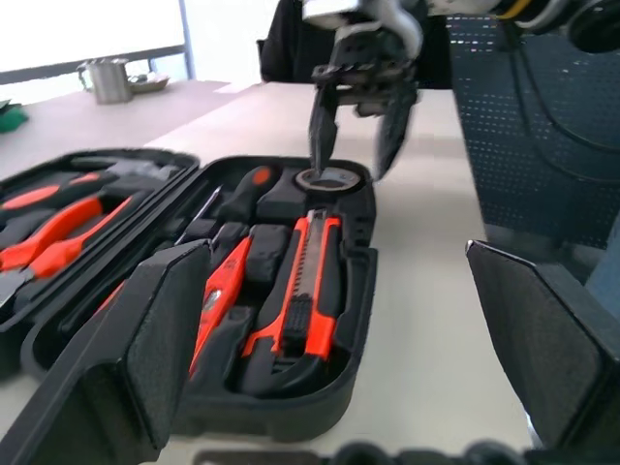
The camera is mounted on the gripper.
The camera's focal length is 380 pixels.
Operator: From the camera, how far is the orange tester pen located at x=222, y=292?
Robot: 196 mm.
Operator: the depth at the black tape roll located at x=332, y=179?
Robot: 312 mm.
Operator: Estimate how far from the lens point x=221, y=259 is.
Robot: 224 mm.
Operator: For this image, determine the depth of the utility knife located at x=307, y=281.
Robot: 207 mm.
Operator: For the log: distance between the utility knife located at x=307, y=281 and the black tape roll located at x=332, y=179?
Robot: 128 mm.
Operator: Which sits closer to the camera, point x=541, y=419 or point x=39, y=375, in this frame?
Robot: Point x=541, y=419.
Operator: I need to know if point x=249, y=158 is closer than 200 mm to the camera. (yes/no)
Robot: No.
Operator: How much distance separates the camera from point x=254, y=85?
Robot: 850 mm.
